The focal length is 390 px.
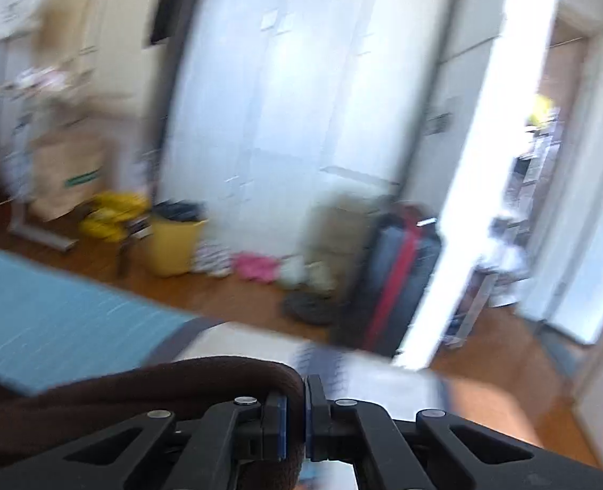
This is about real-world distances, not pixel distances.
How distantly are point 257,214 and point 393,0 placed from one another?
3.976 feet

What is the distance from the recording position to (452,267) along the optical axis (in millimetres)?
1262

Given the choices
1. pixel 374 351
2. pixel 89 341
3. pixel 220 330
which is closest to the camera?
pixel 89 341

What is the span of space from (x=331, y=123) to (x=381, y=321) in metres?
0.989

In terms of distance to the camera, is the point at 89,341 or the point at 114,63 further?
the point at 114,63

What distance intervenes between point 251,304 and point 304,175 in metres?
0.650

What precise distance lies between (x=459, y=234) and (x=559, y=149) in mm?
1553

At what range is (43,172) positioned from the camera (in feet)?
4.460

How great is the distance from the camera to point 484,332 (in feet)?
6.362

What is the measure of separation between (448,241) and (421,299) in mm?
245

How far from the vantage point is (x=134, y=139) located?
1783 millimetres

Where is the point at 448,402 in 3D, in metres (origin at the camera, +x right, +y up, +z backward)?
(0.202, -0.209, -0.487)

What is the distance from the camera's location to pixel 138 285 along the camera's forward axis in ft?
4.704

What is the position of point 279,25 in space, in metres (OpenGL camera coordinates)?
(-0.090, 0.974, -1.564)

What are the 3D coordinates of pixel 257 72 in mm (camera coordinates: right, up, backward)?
(-188, 766, -1633)

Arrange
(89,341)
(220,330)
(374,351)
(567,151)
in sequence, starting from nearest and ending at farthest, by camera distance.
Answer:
(89,341)
(220,330)
(374,351)
(567,151)

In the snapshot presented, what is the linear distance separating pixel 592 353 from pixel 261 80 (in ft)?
6.338

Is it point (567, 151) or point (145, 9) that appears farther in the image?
point (567, 151)

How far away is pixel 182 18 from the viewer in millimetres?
1326

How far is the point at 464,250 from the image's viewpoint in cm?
124.2

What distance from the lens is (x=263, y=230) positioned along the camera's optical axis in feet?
6.182

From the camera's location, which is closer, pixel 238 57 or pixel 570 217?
pixel 238 57

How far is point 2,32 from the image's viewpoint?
1267 millimetres
